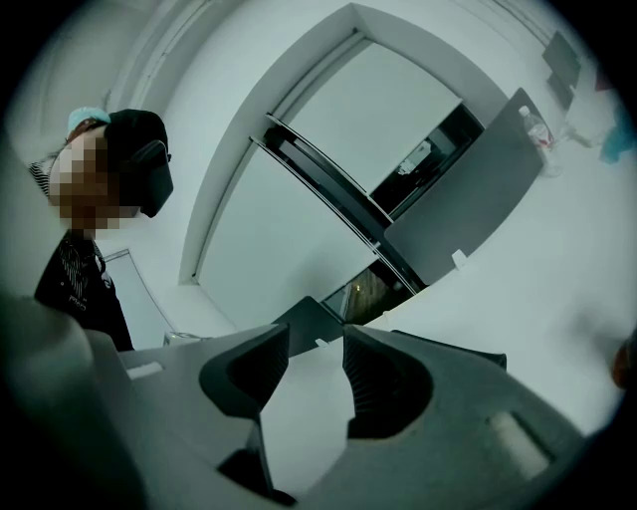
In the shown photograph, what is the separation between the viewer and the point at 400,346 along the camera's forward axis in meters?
0.054

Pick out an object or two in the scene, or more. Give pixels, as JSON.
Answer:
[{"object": "bottle", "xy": [539, 130]}, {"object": "grey partition", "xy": [468, 188]}]

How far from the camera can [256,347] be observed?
0.181ft

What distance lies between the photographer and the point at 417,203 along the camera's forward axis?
1.027 ft
